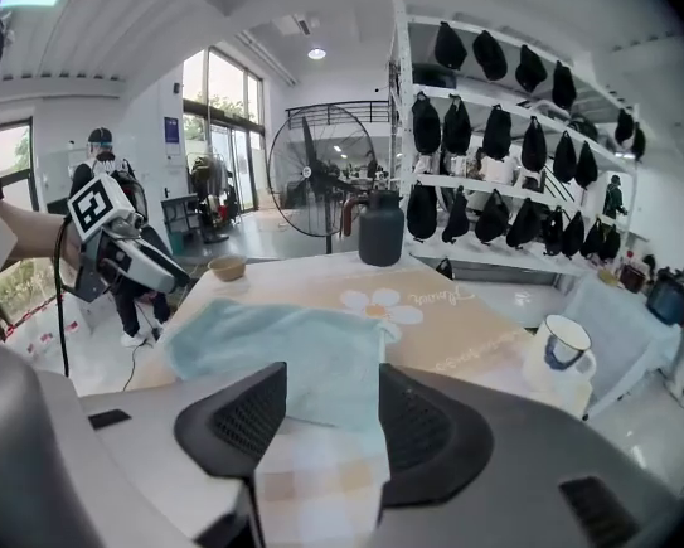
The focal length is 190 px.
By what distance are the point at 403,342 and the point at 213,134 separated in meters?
5.312

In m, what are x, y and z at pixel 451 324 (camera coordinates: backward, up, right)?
(-0.339, -0.098, 0.214)

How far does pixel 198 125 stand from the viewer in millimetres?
2697

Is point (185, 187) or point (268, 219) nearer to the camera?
point (185, 187)

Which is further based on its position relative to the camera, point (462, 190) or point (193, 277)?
point (193, 277)

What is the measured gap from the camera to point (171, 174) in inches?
87.99

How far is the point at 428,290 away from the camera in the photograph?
45.1 cm

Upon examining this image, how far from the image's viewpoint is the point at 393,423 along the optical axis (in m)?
0.076

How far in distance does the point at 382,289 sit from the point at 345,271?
0.131m

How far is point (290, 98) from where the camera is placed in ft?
16.188

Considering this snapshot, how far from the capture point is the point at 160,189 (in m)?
2.063

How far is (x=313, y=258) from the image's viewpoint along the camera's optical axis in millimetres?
639

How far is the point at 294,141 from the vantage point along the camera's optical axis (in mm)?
1025

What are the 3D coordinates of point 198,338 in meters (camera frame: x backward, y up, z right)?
(-0.240, -0.101, -0.220)

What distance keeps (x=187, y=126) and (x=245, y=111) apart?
95.87 inches

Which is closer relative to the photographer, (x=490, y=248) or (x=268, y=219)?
(x=490, y=248)

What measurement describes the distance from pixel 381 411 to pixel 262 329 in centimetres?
24.4
